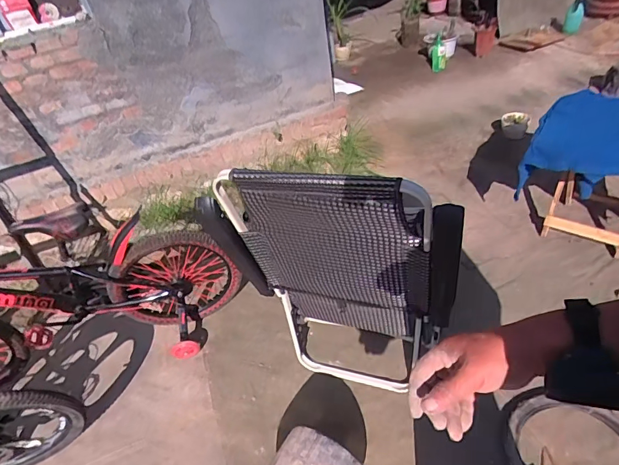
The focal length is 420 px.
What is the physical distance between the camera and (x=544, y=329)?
1.334ft

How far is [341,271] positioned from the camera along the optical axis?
114.6 cm

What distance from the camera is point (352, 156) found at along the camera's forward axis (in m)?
2.425

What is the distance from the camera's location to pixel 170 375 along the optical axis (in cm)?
157.0

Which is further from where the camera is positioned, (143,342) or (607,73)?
(607,73)

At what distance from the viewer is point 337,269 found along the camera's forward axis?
1142 mm

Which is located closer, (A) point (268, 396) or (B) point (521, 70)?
(A) point (268, 396)

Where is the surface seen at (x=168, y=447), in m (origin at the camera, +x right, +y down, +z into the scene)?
(-0.468, 0.713, 1.385)

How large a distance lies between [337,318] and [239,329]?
0.558m

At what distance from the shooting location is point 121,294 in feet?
5.044

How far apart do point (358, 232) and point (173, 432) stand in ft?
3.265

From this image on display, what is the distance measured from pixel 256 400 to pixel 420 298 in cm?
70.3

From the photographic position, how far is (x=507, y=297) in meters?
1.629

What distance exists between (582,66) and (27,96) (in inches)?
115.16

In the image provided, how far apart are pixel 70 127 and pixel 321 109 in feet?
4.685

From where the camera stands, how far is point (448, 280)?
1021 mm

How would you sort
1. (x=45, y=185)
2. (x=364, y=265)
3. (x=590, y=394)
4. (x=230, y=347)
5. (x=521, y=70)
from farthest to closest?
(x=521, y=70)
(x=45, y=185)
(x=230, y=347)
(x=364, y=265)
(x=590, y=394)

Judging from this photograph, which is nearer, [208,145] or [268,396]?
[268,396]

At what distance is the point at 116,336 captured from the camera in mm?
1810

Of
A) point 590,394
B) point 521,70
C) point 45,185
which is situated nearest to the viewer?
point 590,394

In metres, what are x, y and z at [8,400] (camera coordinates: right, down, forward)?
(-0.787, 0.439, 1.091)

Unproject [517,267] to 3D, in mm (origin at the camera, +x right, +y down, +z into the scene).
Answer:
(845, 142, 1693)

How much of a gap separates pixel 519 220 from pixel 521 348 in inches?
64.63
